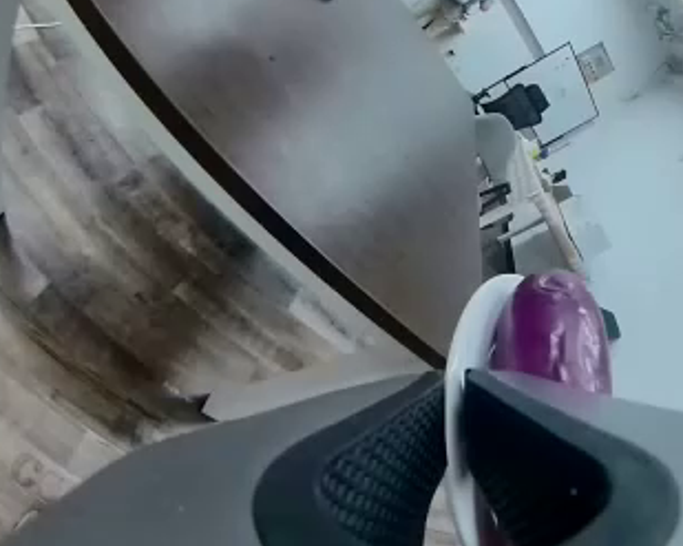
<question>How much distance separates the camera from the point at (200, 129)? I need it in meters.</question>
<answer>0.239</answer>
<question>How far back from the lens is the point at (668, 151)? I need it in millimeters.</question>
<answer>2042</answer>
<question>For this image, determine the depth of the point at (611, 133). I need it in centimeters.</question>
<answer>276.7</answer>
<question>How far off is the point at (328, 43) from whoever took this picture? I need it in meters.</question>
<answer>0.434</answer>
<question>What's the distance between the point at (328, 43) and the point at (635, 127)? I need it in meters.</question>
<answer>4.056</answer>
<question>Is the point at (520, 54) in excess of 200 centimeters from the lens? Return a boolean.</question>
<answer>True</answer>
